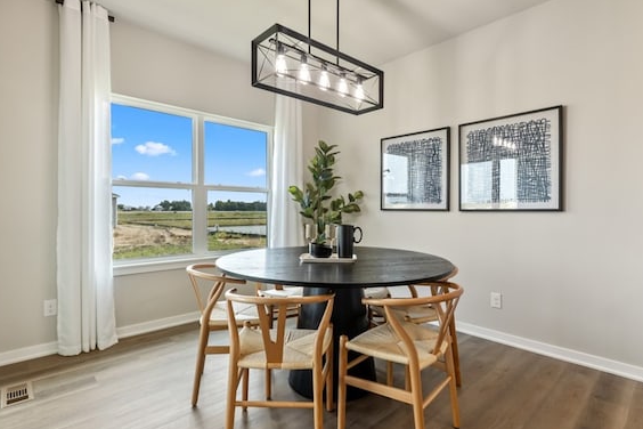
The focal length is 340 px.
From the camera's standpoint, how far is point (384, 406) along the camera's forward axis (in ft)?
6.33

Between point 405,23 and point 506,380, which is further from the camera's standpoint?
point 405,23

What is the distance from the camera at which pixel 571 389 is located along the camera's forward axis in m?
2.10

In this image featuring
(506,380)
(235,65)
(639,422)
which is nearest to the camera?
(639,422)

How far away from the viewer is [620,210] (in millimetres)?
2287

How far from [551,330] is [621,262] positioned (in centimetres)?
71

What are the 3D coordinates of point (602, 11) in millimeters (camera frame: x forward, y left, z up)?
(2350, -1972, 1419)

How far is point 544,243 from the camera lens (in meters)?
2.64

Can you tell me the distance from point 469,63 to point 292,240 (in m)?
2.54

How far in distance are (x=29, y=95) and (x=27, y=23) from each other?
526 millimetres

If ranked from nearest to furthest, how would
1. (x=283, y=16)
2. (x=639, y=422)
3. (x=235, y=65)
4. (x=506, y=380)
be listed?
(x=639, y=422) → (x=506, y=380) → (x=283, y=16) → (x=235, y=65)

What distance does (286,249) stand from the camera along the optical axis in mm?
2676

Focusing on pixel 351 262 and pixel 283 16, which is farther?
pixel 283 16

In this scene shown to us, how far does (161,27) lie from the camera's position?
311 cm

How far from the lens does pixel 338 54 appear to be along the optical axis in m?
2.10

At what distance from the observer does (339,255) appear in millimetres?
2146

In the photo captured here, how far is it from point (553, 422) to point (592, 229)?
1382 mm

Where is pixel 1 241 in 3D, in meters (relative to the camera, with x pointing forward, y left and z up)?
(2.53, 2.28, -0.19)

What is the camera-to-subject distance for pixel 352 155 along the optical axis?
408 centimetres

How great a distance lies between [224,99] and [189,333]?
2.34 meters

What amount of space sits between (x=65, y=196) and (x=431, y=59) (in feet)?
11.1

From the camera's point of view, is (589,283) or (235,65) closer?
(589,283)

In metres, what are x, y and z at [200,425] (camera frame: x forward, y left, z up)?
(1.80, 0.62, -1.09)
